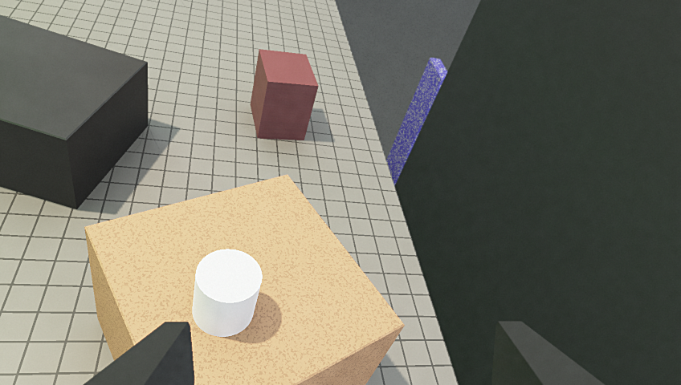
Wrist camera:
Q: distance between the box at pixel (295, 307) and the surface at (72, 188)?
0.20 m.
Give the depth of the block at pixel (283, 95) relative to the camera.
0.44 m.
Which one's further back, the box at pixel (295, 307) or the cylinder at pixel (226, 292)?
The box.
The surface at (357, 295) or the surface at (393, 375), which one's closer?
The surface at (357, 295).
